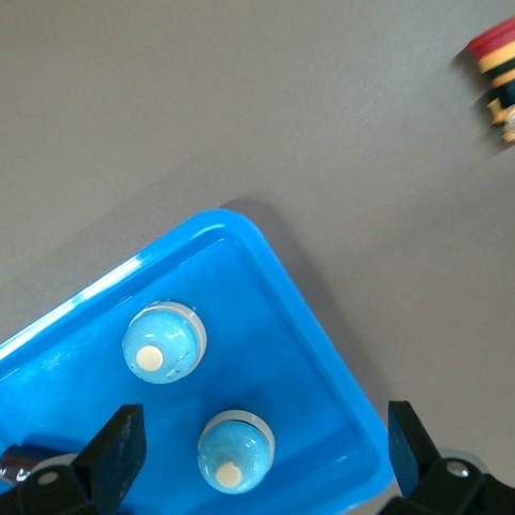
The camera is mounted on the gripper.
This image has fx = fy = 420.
[INFO] width across the bell: 6 centimeters
[INFO] the bell depth estimate: 32 centimeters
